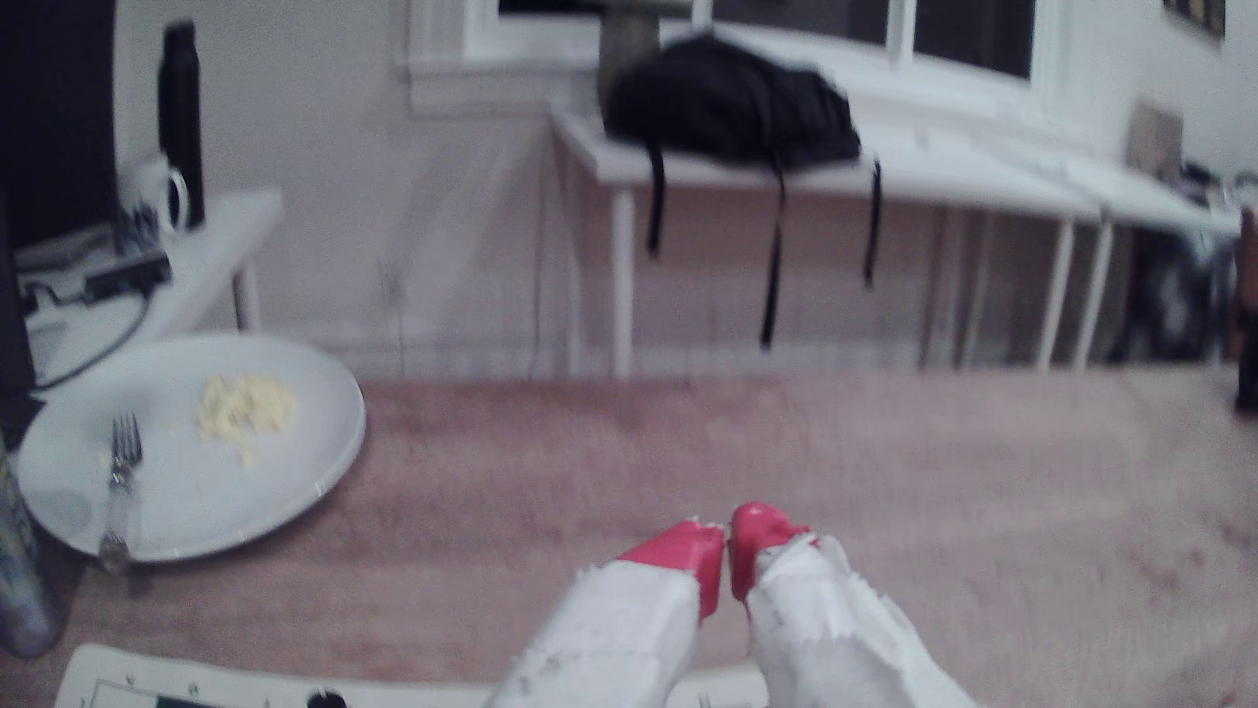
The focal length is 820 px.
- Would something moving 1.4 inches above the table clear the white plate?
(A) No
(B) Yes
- (B) Yes
